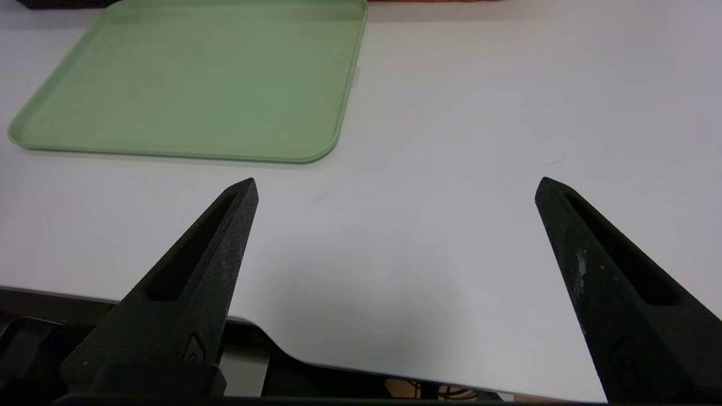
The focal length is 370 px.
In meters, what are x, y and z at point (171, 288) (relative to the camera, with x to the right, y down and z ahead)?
(-0.042, 0.018, 0.080)

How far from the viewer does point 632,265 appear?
8.2 centimetres

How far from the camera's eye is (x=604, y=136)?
32.8cm

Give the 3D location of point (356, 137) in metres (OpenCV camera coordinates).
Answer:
(-0.008, -0.067, 0.359)

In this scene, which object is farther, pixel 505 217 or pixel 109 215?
pixel 109 215

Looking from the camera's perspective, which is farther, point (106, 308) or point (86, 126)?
point (86, 126)

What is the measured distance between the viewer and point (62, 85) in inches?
17.72

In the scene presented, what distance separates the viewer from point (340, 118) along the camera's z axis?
367mm

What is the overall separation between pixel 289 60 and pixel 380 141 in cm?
16.6

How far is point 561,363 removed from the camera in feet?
0.79

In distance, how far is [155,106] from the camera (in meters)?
0.41

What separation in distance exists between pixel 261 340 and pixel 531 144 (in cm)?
28.7

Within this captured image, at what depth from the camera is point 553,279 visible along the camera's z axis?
0.883ft

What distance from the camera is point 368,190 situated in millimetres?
326

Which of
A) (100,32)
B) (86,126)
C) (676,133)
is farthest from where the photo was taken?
(100,32)

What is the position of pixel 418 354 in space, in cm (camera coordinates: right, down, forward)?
(3.8, 10.4, 25.4)

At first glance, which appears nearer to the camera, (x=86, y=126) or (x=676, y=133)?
(x=676, y=133)

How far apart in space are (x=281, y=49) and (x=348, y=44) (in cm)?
8.1

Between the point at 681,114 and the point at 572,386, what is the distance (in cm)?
27.1

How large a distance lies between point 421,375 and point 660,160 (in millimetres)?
270

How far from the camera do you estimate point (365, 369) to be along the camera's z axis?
253mm

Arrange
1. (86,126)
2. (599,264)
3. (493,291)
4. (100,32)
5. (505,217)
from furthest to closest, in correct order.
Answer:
(100,32) > (86,126) > (505,217) > (493,291) > (599,264)

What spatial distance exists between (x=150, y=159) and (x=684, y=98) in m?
0.52
